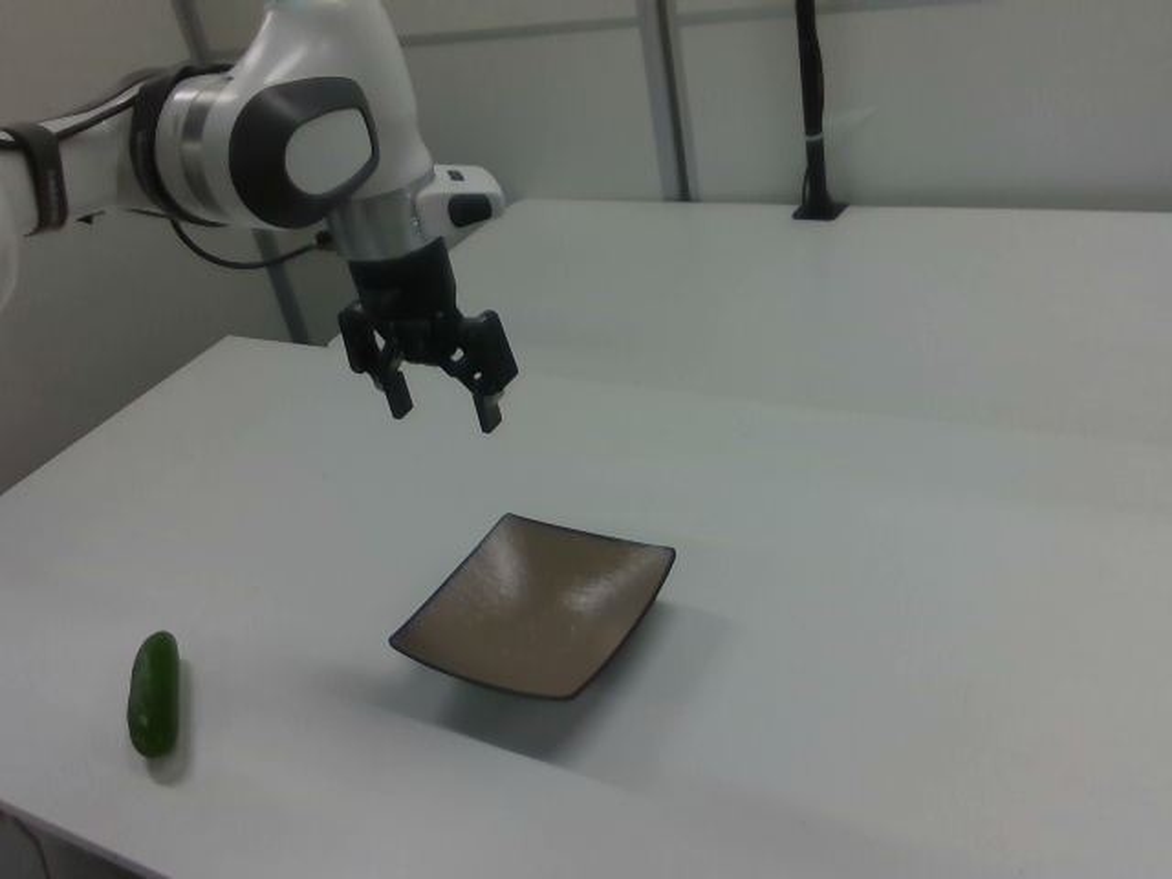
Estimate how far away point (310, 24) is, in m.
0.71
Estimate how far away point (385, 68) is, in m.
0.74
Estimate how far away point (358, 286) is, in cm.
83.7
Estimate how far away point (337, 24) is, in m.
0.71
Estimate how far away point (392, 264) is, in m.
0.82
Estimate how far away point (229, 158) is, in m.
0.67
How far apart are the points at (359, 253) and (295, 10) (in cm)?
16.9
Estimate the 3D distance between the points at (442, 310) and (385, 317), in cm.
4.3
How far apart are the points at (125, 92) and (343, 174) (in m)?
0.16
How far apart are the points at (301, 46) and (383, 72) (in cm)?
6.0
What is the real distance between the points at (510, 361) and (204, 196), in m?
0.26
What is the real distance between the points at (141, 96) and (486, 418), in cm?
33.9
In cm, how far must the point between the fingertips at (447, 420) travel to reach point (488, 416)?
5.2
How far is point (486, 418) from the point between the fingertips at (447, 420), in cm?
5.2
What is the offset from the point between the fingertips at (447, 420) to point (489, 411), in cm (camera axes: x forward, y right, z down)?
-4.1, 3.9, -0.7
